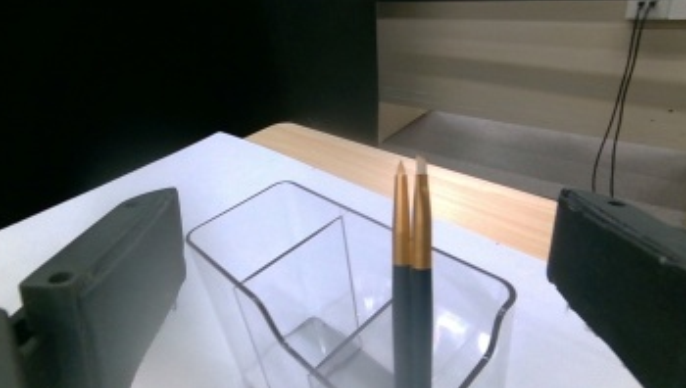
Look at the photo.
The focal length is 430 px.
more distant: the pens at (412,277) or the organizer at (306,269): organizer
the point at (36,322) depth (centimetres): 4.8
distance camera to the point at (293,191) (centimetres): 21.4
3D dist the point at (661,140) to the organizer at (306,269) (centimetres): 134.3
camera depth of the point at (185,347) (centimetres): 26.4
